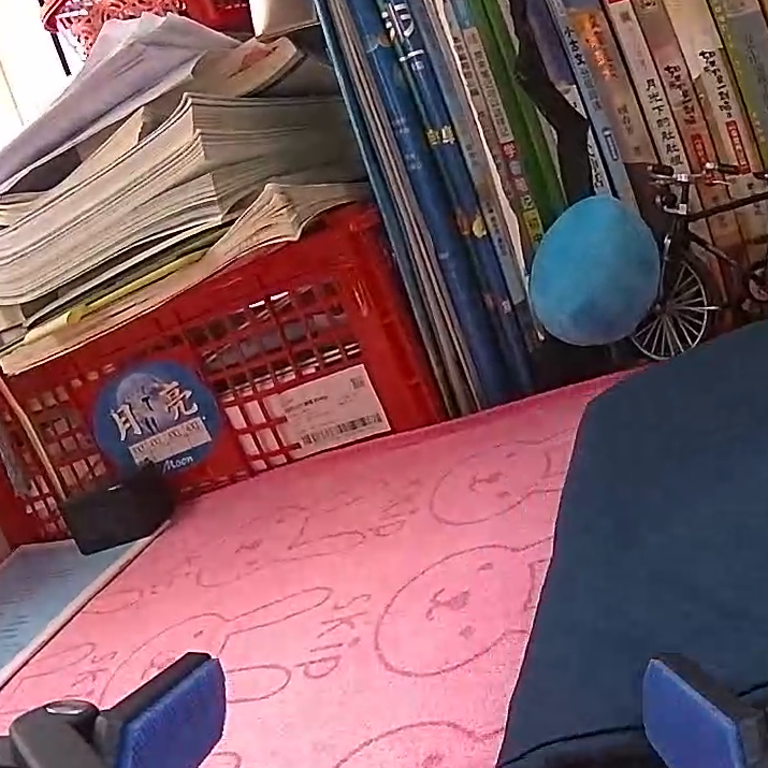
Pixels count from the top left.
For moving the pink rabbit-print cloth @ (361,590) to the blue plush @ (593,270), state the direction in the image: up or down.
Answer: up
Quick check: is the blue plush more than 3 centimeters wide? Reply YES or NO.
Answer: YES
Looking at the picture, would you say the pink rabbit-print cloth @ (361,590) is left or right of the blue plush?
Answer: left
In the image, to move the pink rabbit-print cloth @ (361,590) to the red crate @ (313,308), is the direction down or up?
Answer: up
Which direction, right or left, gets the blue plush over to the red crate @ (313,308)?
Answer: left
